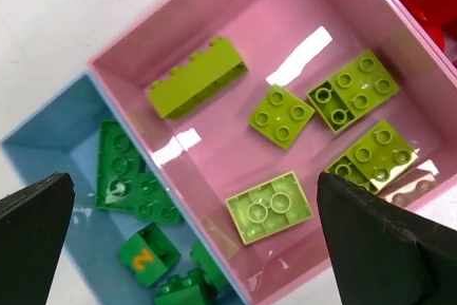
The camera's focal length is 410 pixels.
Sweeping sideways from the photo's centre, which direction gets you to the green brick at <363, 83> before you hit the edge, right or left? Format: JSON -> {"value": "right"}
If an object sitting exactly at the photo's centre swapped places with the green brick at <363, 83>, which way would the green brick at <363, 83> move, left or right? Format: JSON -> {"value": "left"}
